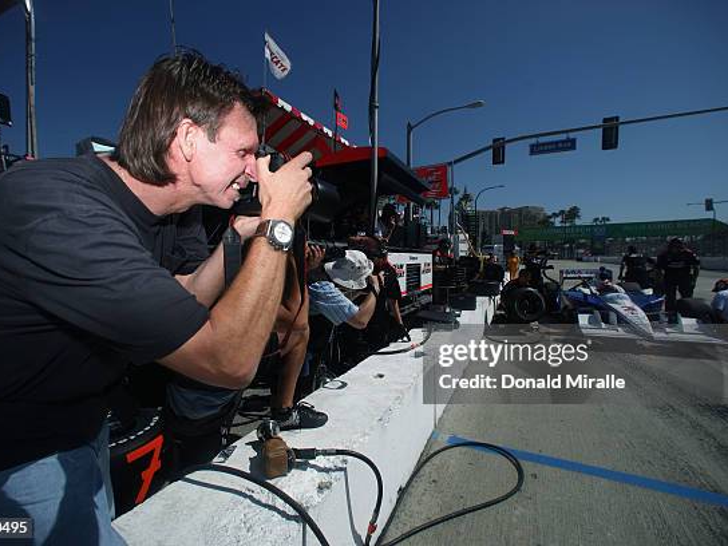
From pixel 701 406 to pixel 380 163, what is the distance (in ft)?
13.7

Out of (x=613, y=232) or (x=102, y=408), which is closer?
(x=102, y=408)

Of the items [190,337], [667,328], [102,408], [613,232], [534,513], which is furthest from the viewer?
[613,232]

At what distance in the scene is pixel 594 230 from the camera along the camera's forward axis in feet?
200

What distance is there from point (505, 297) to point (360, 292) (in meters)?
4.75

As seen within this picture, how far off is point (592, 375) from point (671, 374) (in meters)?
0.88

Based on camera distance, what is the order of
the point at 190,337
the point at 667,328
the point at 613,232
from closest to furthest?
the point at 190,337
the point at 667,328
the point at 613,232

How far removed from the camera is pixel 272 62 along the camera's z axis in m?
7.93

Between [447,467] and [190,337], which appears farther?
[447,467]

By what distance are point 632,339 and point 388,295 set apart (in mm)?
3537

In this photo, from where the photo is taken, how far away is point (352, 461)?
152 centimetres

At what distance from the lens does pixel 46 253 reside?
2.39 feet

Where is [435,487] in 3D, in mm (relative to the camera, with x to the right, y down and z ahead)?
(428, 1299, 2342)

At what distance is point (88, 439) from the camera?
977 millimetres

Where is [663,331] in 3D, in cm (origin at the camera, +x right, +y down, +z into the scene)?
(392, 76, 521)

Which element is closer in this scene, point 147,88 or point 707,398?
point 147,88

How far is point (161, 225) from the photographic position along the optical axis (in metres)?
1.33

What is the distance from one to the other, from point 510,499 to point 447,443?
71 centimetres

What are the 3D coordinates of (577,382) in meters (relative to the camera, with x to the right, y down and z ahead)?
(2.36, 1.21, 4.36)

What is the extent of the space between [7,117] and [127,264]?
6.60 m

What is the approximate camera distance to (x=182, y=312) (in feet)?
2.60

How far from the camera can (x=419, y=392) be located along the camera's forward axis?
260 centimetres

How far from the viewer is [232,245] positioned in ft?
4.08
